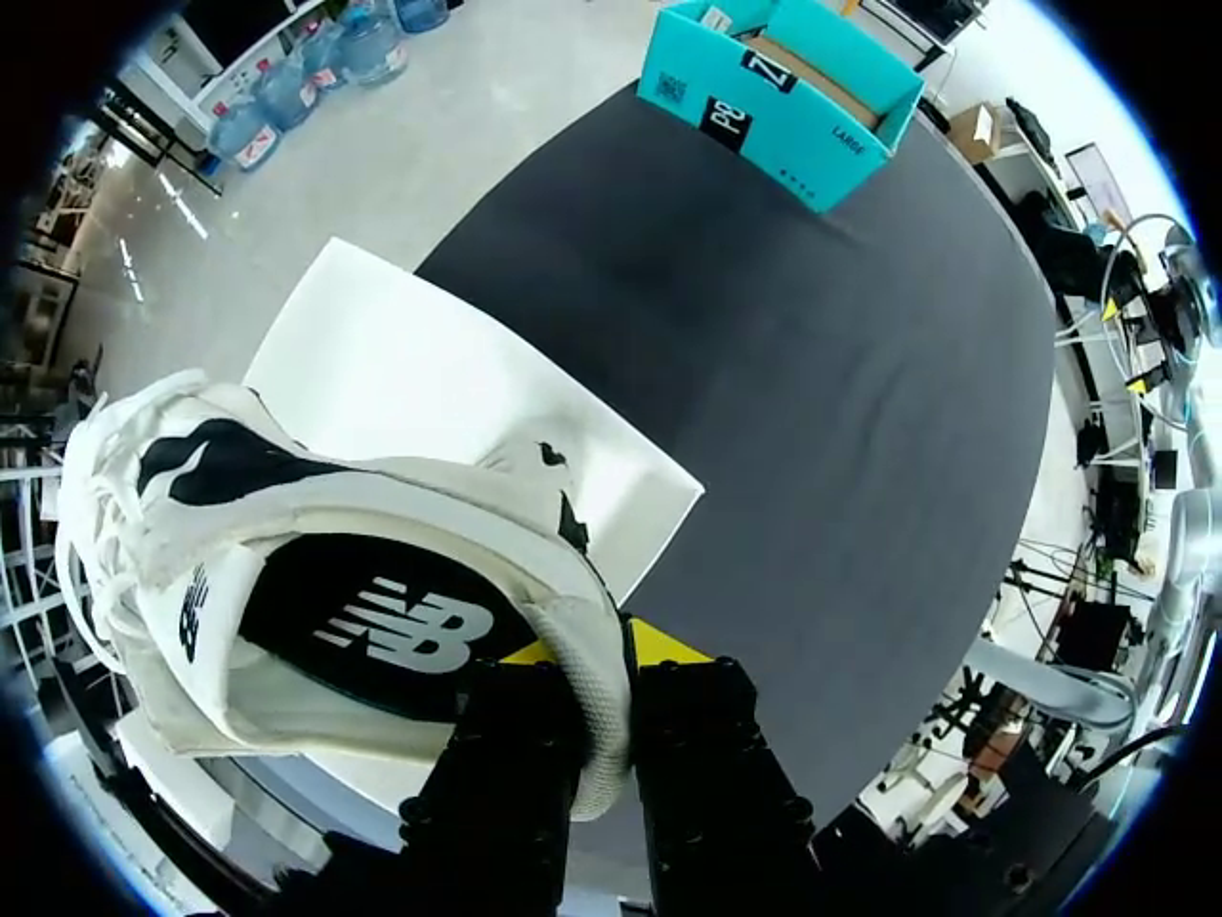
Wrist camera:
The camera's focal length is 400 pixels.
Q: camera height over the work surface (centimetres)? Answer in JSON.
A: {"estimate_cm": 36.3}
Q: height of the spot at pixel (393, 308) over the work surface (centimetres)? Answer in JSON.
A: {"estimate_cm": 14.4}
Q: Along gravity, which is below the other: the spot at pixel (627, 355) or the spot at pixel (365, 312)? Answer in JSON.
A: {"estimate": "spot at pixel (627, 355)"}
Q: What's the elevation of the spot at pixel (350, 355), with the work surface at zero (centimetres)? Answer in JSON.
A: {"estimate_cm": 14.3}
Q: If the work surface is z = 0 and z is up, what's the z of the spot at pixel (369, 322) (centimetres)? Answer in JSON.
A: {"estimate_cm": 14.3}
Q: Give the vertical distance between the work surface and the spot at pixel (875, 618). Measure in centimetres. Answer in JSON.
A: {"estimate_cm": 0.0}
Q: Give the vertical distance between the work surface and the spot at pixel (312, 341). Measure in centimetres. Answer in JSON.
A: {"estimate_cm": 14.2}
